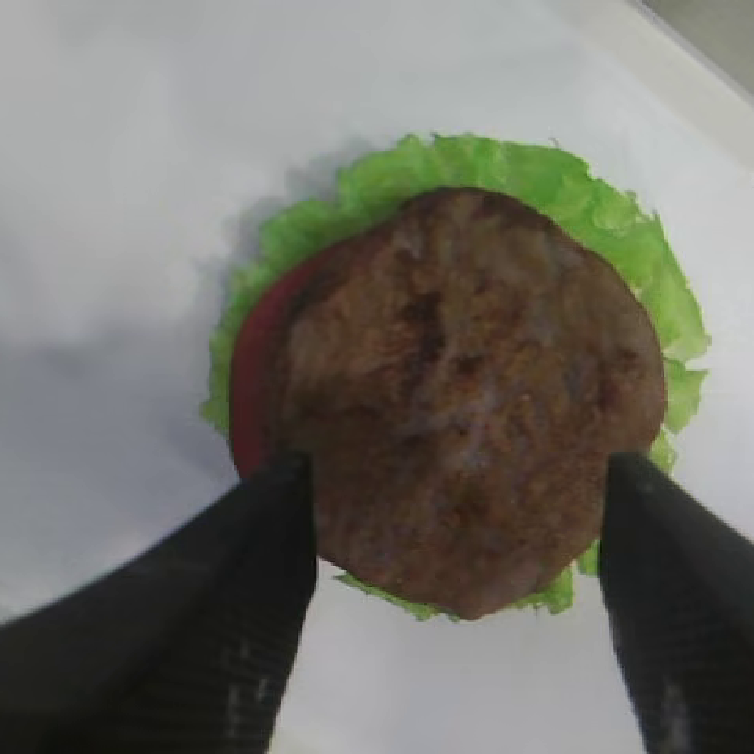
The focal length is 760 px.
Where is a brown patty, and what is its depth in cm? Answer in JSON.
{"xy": [468, 360], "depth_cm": 16.6}
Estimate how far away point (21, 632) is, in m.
0.067
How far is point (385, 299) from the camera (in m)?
0.163
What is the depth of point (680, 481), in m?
0.221
